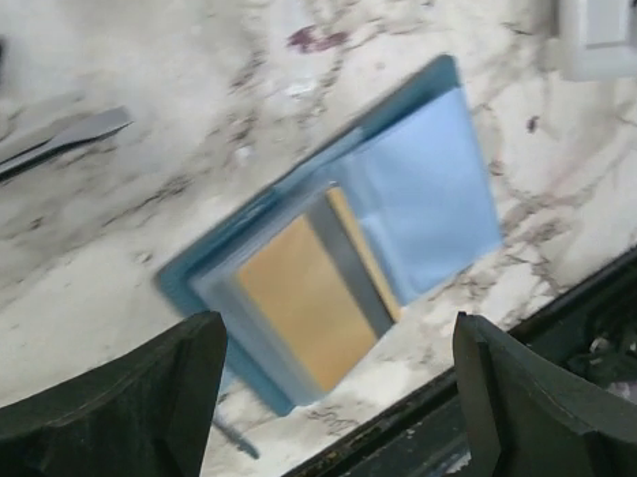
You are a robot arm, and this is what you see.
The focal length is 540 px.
If detections are sorted by top-left-origin y in descending order, which comes first, the screwdriver at 32,150 or the orange card at 310,300? Answer in JSON. -> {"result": "the orange card"}
In a camera coordinate system whose z axis points into the scene, would the screwdriver at 32,150 sit at a higher z than the wallet at 392,198? Answer in JSON. -> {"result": "no"}
A rope from the camera is just long enough to reach the wallet at 392,198. Would it reach the screwdriver at 32,150 too? Answer in JSON. -> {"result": "yes"}
Suppose I rotate this shot 90° clockwise to make it portrait. Will the wallet at 392,198 sit higher or lower in the frame than the screwdriver at 32,150? Answer in JSON. -> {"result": "lower"}
If the camera photo were rotated 360 degrees, which side of the wallet at 392,198 would the screwdriver at 32,150 appear on: right or left? Answer in JSON. -> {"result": "left"}
